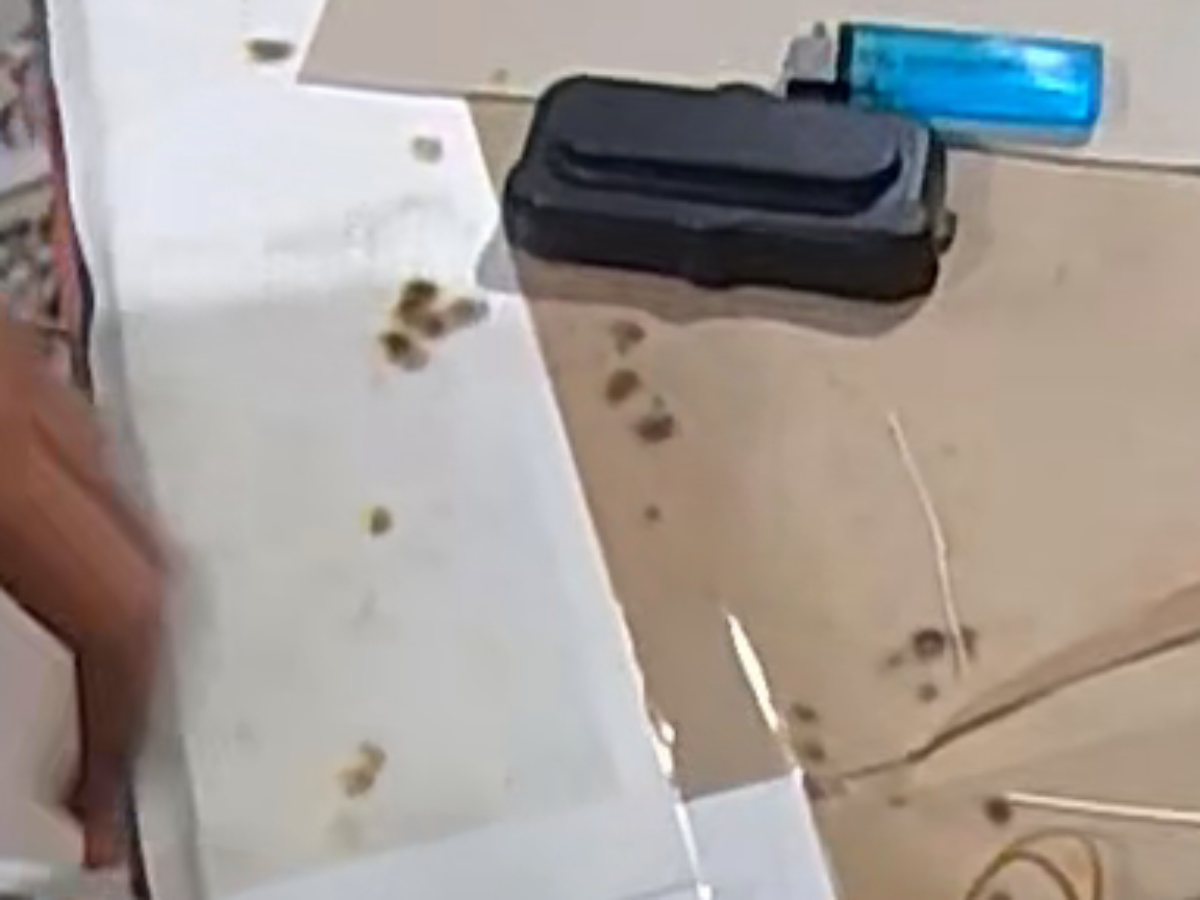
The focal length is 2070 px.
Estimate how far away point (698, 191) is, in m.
0.502
